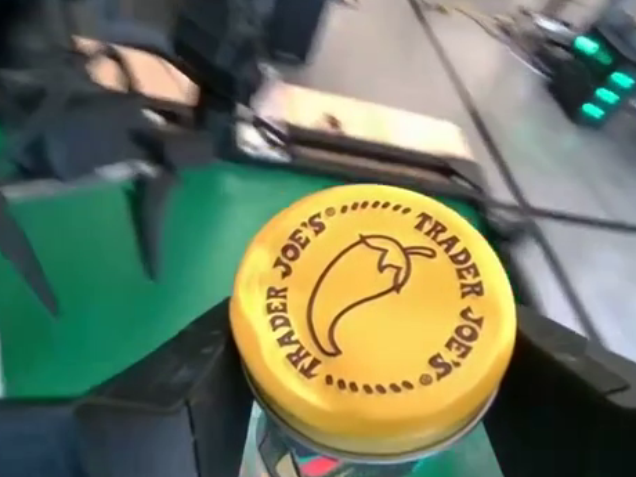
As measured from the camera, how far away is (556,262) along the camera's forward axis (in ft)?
6.648

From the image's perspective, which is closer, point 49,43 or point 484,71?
point 49,43

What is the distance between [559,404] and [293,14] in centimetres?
222.9

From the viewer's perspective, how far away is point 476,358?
0.233ft

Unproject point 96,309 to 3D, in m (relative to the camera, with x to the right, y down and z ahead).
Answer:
(-0.183, 0.058, 0.366)

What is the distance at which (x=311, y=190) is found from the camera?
0.540m

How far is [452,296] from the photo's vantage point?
0.251ft

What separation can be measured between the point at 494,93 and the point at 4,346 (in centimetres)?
312.4

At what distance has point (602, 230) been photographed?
2.316 metres

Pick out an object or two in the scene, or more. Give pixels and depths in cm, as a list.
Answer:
- yellow-lidded jar [372,307]: 7.6 cm

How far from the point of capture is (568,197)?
2.415 m

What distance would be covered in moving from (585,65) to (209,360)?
11.838 feet

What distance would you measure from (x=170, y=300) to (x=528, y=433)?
35.8 cm

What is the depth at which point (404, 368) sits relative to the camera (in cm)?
7.1

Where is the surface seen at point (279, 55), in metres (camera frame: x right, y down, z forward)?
(-0.202, -0.970, 2.362)

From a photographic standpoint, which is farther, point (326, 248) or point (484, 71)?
point (484, 71)

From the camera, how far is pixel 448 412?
69mm

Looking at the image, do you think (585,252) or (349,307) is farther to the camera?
(585,252)
